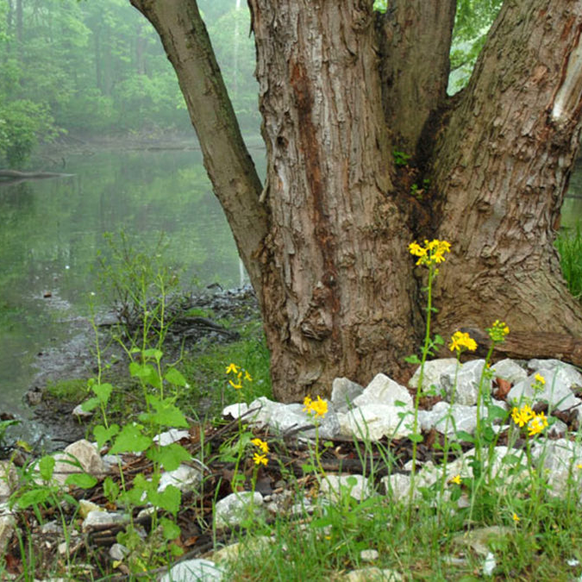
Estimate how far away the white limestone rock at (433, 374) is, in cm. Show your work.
Endpoints: (409, 379), (454, 369)
Actual span: about 21.3 cm
Apparent span = sqrt((454 - 409)^2 + (379 - 369)^2) = 46 px
Focal length: about 680 px
Distance from the camera = focal length * actual span / apparent span = 680 * 21.3 / 46 = 314.9 cm
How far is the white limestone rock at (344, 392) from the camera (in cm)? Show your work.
Endpoints: (345, 377), (345, 411)
Actual span: about 16.2 cm
Apparent span = 411 - 377 = 34 px
Distance from the camera = focal length * actual span / apparent span = 680 * 16.2 / 34 = 324.0 cm
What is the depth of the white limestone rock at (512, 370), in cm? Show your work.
Endpoints: (492, 364), (527, 377)
Actual span: about 16.2 cm
Apparent span = sqrt((527 - 492)^2 + (377 - 364)^2) = 37 px
Distance from the camera = focal length * actual span / apparent span = 680 * 16.2 / 37 = 297.7 cm
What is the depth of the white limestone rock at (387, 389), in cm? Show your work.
Endpoints: (353, 401), (413, 403)
Actual span: about 26.2 cm
Apparent span = sqrt((413 - 353)^2 + (403 - 401)^2) = 60 px
Distance from the camera = focal length * actual span / apparent span = 680 * 26.2 / 60 = 296.9 cm
